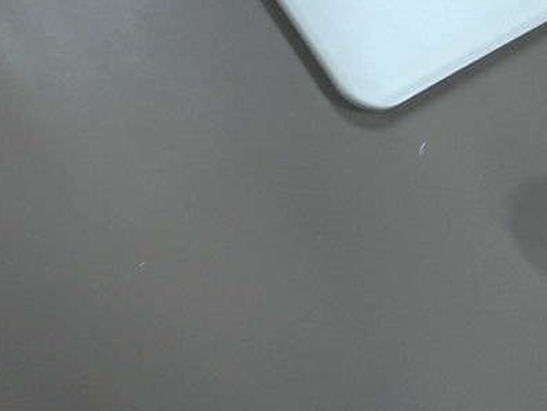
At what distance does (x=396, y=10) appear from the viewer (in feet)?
1.672

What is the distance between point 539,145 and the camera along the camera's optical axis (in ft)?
1.769

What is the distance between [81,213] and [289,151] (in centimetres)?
15.2

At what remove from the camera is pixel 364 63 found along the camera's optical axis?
0.486 meters

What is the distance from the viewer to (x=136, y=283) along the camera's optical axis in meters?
0.389

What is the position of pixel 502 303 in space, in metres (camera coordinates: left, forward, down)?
(-0.166, 0.473, 0.071)

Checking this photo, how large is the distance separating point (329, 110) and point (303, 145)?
0.038 m

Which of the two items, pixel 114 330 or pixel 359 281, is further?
pixel 359 281

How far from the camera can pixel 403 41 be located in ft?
1.643

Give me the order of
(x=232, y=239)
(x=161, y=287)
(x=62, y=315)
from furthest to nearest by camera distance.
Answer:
1. (x=232, y=239)
2. (x=161, y=287)
3. (x=62, y=315)

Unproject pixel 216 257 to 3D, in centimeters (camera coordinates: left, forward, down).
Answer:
(3.7, 41.2, 3.4)

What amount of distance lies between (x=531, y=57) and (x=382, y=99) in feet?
0.574

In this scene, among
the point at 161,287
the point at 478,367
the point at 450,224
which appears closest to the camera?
the point at 161,287

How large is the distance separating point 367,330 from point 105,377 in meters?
0.174

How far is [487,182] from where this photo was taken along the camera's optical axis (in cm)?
50.8

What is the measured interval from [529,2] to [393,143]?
0.617 ft

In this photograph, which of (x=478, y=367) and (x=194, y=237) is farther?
(x=478, y=367)

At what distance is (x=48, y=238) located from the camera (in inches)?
14.97

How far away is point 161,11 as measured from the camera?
0.461 m

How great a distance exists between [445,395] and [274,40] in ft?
0.927

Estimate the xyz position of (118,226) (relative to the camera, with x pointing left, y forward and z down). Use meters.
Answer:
(0.097, 0.397, 0.013)

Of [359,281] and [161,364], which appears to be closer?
[161,364]

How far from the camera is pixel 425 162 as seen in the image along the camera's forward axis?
0.494m
